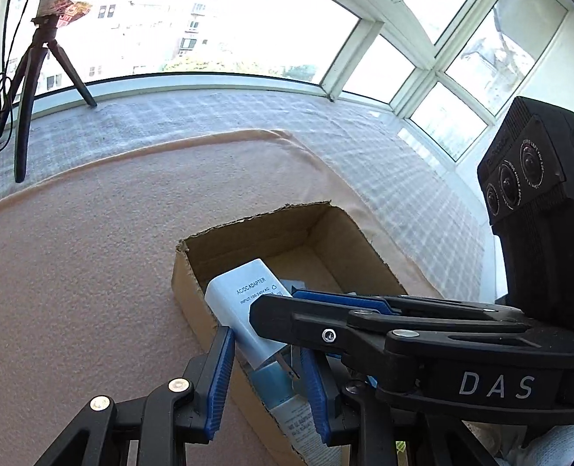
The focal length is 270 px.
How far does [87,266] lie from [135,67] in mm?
402

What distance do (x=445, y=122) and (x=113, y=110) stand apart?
1.516m

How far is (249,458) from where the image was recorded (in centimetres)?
14.3

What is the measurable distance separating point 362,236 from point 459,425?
21.4 cm

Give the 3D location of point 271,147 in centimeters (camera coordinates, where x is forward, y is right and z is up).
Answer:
(41.8, -2.3, 13.9)

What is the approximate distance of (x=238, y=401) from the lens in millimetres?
157

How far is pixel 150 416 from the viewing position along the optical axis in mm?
53

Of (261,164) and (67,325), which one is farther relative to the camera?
(261,164)

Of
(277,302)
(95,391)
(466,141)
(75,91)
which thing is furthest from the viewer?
(466,141)

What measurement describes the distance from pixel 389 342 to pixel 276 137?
431mm

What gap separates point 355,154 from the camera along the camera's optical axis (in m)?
0.572

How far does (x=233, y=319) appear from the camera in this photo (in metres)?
0.114

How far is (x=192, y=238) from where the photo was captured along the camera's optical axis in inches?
6.65

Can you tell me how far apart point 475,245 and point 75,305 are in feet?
2.915

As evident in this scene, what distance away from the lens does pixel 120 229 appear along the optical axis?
0.216 metres

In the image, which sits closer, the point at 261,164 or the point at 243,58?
the point at 261,164

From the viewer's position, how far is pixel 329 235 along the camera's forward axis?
280 mm

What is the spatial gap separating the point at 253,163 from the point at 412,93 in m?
1.304

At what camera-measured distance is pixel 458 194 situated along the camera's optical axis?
0.914 metres

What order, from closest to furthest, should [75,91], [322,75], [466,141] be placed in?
1. [75,91]
2. [322,75]
3. [466,141]

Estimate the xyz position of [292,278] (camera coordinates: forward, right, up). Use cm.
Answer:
(26.1, 0.6, -4.5)

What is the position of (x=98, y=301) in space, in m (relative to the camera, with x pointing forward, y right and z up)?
(0.168, -0.148, -0.051)

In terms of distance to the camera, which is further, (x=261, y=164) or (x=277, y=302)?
(x=261, y=164)
